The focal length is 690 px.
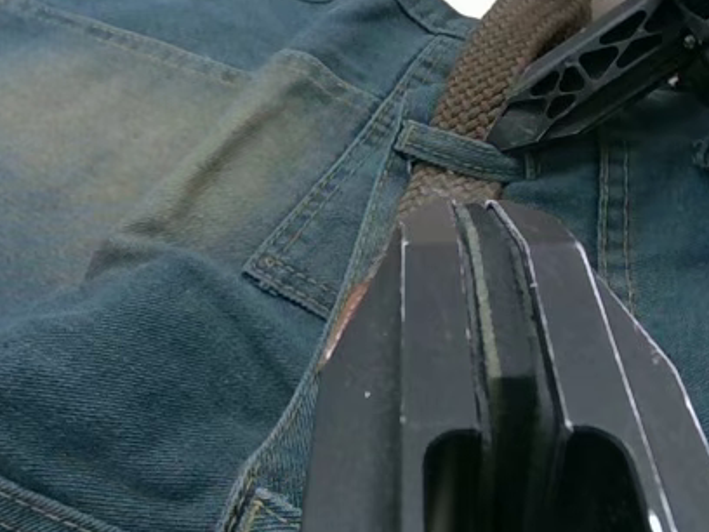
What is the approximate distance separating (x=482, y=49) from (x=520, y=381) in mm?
219

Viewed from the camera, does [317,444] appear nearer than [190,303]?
Yes

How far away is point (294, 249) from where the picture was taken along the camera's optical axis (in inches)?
8.98

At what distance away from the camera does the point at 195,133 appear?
277 mm

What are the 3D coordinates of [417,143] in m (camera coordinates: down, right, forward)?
(-0.044, 0.023, 0.245)

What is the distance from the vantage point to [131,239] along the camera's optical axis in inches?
9.52

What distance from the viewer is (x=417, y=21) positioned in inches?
12.06

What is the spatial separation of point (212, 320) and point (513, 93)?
5.04 inches

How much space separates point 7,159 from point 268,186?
11.1 cm

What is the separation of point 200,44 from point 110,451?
194mm

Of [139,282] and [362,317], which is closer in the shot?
[362,317]

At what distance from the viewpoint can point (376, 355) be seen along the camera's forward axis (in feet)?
0.21

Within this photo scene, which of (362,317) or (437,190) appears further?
(437,190)

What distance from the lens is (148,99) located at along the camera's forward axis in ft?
0.96

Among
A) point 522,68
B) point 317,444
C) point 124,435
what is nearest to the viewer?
point 317,444

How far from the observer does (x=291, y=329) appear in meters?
0.21

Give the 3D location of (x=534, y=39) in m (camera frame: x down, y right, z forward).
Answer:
(-0.086, 0.068, 0.249)

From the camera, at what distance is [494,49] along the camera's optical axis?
0.25 metres

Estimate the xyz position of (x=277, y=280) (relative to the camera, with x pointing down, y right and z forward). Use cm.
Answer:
(0.4, -2.4, 22.1)

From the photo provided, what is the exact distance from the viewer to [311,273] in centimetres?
22.1

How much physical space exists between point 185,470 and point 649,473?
15.7 cm

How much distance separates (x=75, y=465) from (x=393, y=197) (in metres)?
0.12

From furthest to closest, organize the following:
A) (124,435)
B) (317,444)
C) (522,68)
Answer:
(522,68) > (124,435) > (317,444)
